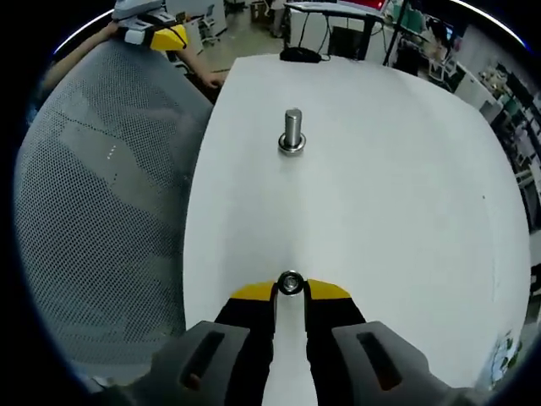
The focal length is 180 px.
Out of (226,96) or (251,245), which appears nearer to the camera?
(251,245)

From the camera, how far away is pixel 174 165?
24.1cm

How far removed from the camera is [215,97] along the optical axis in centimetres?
71.7

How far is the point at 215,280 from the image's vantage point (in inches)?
7.26

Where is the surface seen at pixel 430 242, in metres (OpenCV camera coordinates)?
(0.217, 0.058, 0.190)

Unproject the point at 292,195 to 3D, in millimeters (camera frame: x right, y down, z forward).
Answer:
(13, -9, 222)

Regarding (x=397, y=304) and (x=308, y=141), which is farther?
(x=308, y=141)

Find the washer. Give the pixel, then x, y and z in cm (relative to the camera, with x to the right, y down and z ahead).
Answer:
(289, 283), at (0.5, 5.8, 11.8)

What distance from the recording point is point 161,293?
0.592 ft

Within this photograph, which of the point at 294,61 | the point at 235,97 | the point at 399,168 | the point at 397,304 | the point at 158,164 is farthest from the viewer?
the point at 294,61

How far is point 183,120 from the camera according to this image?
25.1 centimetres

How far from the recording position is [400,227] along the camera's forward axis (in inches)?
7.93

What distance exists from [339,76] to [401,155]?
255 mm

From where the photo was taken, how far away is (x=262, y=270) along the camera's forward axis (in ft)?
0.621

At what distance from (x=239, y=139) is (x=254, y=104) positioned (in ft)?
0.308

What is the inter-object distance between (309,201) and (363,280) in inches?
4.60

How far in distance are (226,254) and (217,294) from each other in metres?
0.051

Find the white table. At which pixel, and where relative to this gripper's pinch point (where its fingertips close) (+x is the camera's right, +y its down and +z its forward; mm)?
(406,186), offset (177, -80, 97)

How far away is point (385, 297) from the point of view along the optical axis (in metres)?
0.169
